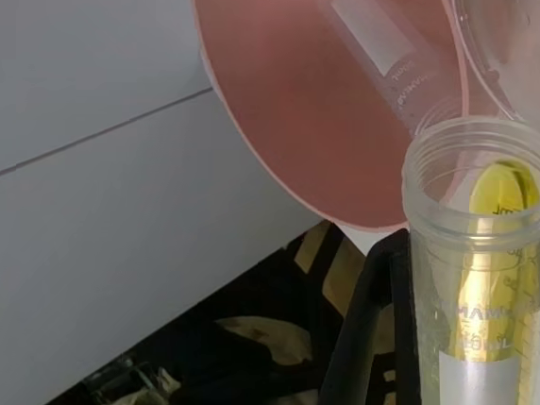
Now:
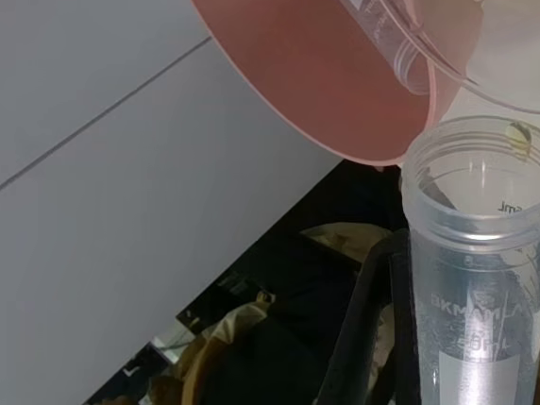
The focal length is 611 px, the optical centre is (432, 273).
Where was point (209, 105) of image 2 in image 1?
[167, 164]
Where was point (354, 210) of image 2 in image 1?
[273, 305]
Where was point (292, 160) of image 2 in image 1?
[230, 240]
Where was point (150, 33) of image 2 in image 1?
[133, 77]
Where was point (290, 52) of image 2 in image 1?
[292, 110]
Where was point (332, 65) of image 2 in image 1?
[333, 130]
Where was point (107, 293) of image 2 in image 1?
[0, 348]
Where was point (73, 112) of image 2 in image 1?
[30, 139]
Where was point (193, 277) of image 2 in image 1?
[97, 347]
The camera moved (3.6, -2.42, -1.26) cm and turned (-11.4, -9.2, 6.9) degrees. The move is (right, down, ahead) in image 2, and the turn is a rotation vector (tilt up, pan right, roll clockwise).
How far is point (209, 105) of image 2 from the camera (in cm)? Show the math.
Match in image 1: (167, 164)
Lens distortion: small
Corrected for the turn = (167, 164) rotated by (11.4, 9.2, -6.9) degrees = (249, 70)
Parallax in x = 249 - 209 = 40 px
Pixels from centre = 249 - 432 = -183 px
Depth = (focal length * move right - pixels from centre * move ahead) / parallax = (611 * 3.6 - (-183) * (-1.26)) / 40 = (2199.6 - 230.58) / 40 = 1969.02 / 40 = 49.2 cm
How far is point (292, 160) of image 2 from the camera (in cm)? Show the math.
Match in image 1: (230, 240)
Lens distortion: small
Corrected for the turn = (230, 240) rotated by (11.4, 9.2, -6.9) degrees = (321, 138)
Parallax in x = 321 - 292 = 29 px
Pixels from centre = 321 - 432 = -111 px
Depth = (focal length * move right - pixels from centre * move ahead) / parallax = (611 * 3.6 - (-111) * (-1.26)) / 29 = (2199.6 - 139.86) / 29 = 2059.74 / 29 = 71.0 cm
